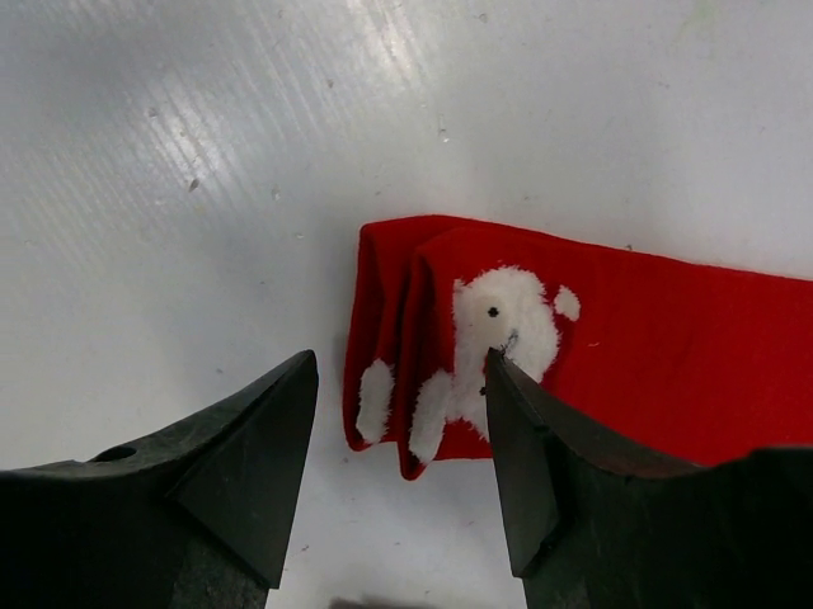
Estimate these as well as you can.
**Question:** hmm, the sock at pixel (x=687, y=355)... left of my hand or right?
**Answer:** Going by the photo, right.

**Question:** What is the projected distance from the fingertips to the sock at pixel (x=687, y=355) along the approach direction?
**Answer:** I'd say 1.9 centimetres.

